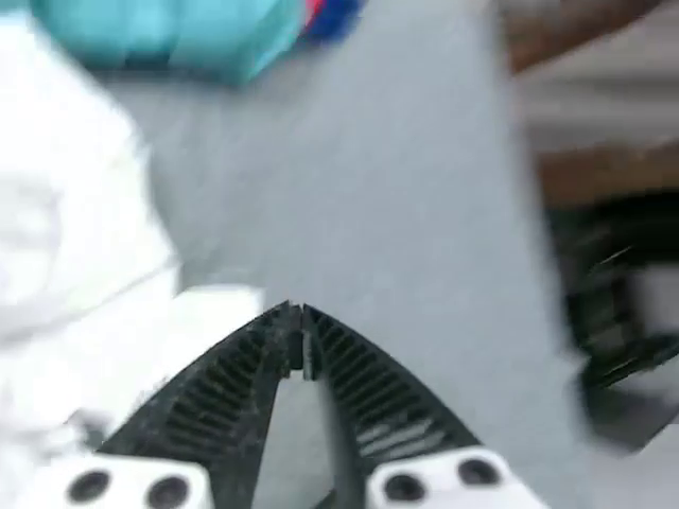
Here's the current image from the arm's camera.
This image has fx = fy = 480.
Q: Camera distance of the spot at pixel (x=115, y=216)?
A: Depth: 29.3 centimetres.
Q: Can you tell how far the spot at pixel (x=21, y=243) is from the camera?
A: That's 27.2 centimetres.
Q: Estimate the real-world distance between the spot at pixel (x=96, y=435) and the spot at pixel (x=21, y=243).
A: My estimate is 11.8 centimetres.
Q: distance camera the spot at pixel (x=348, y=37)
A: I'd estimate 37.0 centimetres.
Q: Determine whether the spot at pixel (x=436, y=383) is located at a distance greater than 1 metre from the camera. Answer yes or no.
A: no
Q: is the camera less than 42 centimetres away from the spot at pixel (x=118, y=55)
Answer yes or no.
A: yes
